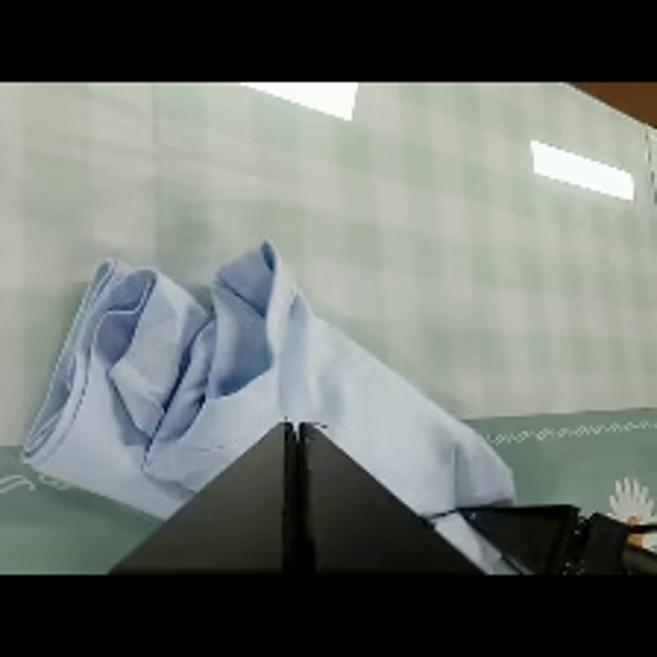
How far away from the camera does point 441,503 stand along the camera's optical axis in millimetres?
511

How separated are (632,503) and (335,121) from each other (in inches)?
20.20

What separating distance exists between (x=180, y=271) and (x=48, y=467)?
14.1cm

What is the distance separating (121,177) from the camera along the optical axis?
0.41 meters

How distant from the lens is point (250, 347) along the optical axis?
0.39 metres

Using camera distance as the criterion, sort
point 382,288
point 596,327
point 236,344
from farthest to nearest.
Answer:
point 596,327 > point 382,288 > point 236,344

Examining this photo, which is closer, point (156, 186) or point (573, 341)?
point (156, 186)

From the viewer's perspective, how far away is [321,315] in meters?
0.49

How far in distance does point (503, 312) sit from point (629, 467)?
258 millimetres

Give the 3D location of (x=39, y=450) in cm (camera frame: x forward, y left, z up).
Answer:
(33.7, 12.8, -5.3)

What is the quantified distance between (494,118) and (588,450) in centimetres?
34.0

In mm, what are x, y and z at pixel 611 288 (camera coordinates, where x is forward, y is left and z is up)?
(789, -342, 57)

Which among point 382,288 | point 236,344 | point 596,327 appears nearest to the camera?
point 236,344

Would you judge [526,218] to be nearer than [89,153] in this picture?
No

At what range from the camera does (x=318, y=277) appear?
49.6 cm

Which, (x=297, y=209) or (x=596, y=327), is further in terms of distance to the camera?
(x=596, y=327)

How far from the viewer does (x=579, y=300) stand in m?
0.74

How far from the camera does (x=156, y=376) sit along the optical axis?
1.208 ft

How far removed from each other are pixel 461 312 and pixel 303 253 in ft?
0.58

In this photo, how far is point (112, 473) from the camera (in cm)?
35.1

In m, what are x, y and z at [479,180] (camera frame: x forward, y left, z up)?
(0.648, -0.160, 0.147)

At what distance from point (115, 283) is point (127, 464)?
0.313ft

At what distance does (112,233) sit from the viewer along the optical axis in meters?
0.40
